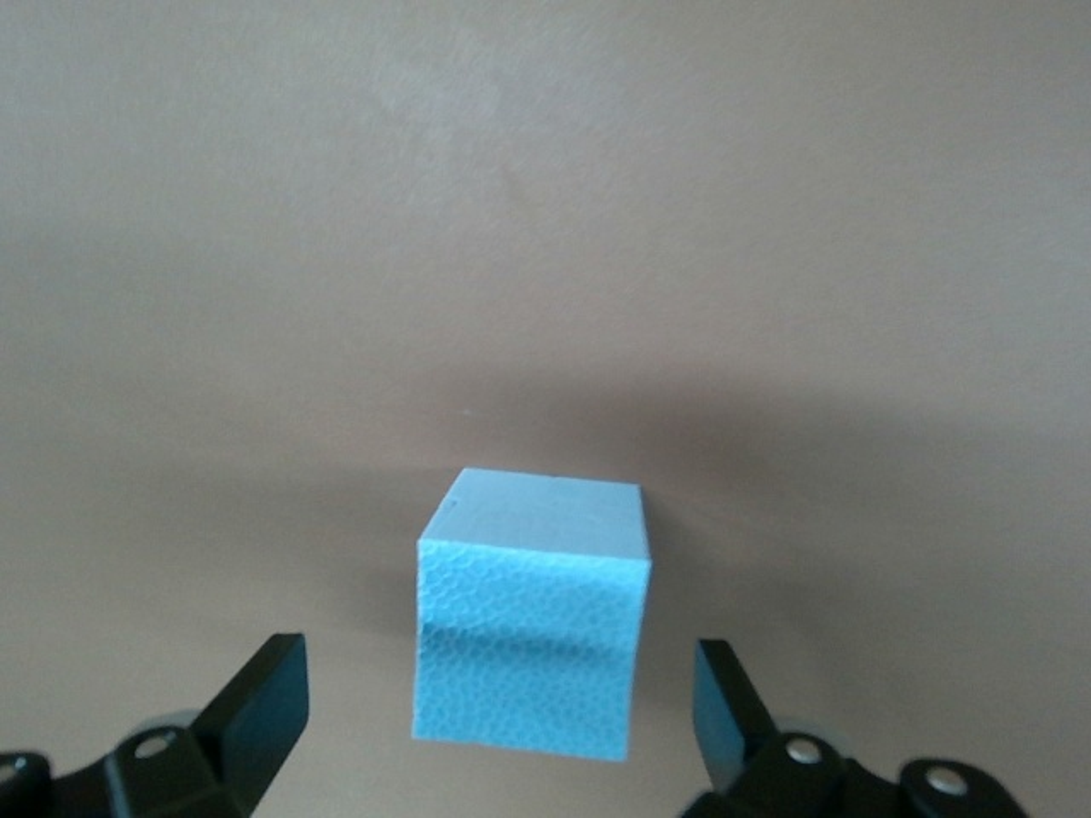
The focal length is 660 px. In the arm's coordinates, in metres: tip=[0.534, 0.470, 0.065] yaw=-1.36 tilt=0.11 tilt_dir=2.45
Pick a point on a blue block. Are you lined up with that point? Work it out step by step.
Blue block: at (532, 616)
Where the gripper would land: (506, 651)
Gap right in the image ≈ 0.007 m
Gap up in the image ≈ 0.010 m
Image right, in the arm's axes = (cos(yaw), sin(yaw)) = (cos(-1.36), sin(-1.36)) = (0.209, -0.978)
Image up, in the arm's axes = (-sin(yaw), cos(yaw)) = (0.978, 0.209)
Move = gap right × image right + gap up × image up = 0.007 × (0.209, -0.978) + 0.010 × (0.978, 0.209) = (0.011, -0.005) m
New position = tip + move = (0.534, 0.470) + (0.011, -0.005) = (0.545, 0.465) m
Distance to move = √(0.011² + (-0.005)²) = 0.012 m
Lined up (within 0.02 m)? 0.012 < 0.02, so yes
